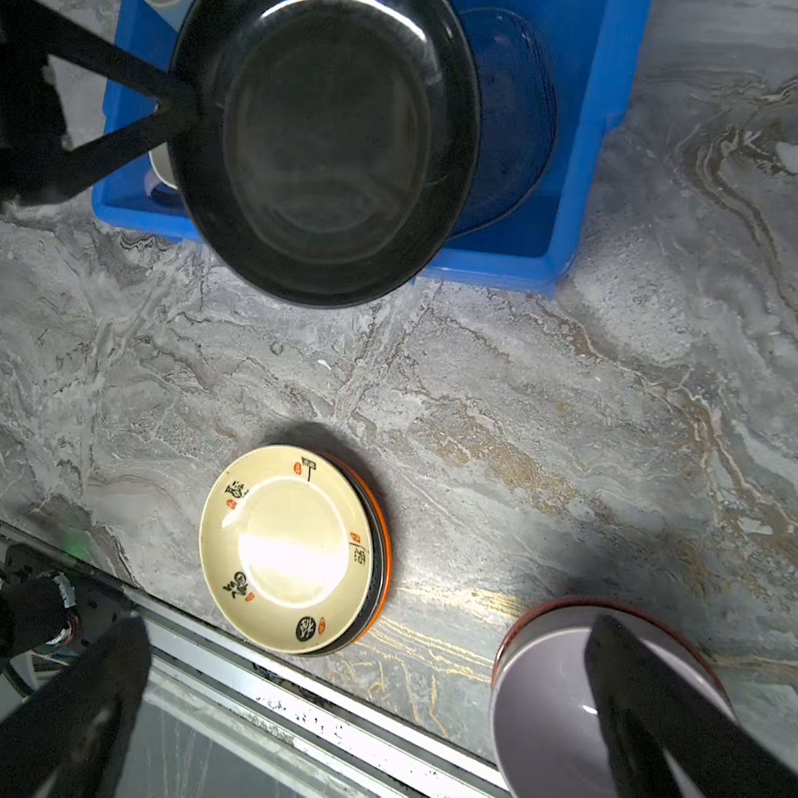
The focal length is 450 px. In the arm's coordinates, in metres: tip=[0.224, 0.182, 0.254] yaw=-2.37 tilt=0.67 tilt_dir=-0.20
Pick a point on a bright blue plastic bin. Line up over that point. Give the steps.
Bright blue plastic bin: pixel (594, 98)
Spot straight below the gripper: (503, 487)
Error right in the picture ≈ 0.060 m
Error up in the picture ≈ 0.189 m
Picture right, in the arm's axes = (cos(yaw), sin(yaw)) = (cos(-2.37), sin(-2.37)) = (-0.717, -0.697)
Picture up, in the arm's axes = (-sin(yaw), cos(yaw)) = (0.697, -0.717)
Move = error right × picture right + error up × picture up = 0.060 × (-0.717, -0.697) + 0.189 × (0.697, -0.717) = (0.089, -0.177) m
New position = tip + move = (0.224, 0.182) + (0.089, -0.177) = (0.313, 0.005) m
Length of the move = √(0.089² + (-0.177)²) = 0.198 m
Lined up before moving (within 0.02 m)? 0.198 ≥ 0.02, so no
